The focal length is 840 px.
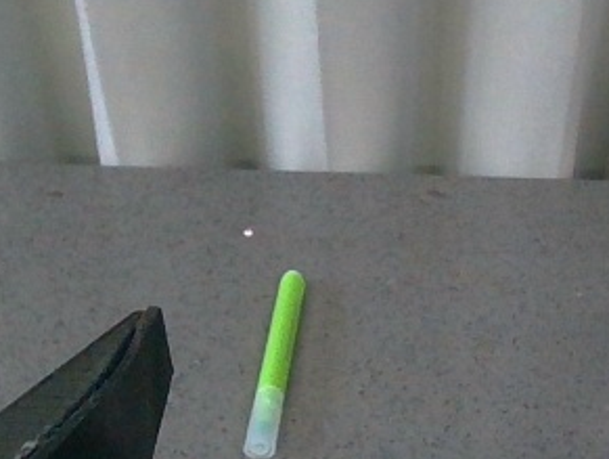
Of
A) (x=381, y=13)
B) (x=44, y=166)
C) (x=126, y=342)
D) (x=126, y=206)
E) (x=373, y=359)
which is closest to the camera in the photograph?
(x=126, y=342)

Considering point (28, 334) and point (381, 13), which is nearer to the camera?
point (28, 334)

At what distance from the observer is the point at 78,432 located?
0.272 feet

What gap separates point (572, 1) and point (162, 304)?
330 millimetres

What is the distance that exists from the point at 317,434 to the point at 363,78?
272mm

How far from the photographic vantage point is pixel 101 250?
1.910 ft

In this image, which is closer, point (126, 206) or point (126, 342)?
point (126, 342)

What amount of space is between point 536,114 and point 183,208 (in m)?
0.266

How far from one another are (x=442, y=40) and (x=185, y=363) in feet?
0.971

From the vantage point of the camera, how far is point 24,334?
0.519 m

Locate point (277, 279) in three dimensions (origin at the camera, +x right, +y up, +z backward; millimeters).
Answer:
(-16, -32, -547)

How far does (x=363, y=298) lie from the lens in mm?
527

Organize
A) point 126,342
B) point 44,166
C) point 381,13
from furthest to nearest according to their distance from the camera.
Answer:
point 44,166 → point 381,13 → point 126,342

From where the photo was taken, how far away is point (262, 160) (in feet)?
2.260

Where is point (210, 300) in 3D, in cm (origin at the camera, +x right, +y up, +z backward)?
(-5.6, -4.3, -53.4)

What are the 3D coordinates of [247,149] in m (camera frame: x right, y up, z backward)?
(-0.045, 0.066, -0.698)

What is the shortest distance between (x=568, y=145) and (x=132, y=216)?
0.325m

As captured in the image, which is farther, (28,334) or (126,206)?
(126,206)

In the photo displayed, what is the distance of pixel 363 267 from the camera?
55.2 cm

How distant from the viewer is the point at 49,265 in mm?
572

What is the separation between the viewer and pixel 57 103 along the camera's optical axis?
0.705 m

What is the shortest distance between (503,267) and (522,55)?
0.151 m

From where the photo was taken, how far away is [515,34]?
0.562 meters
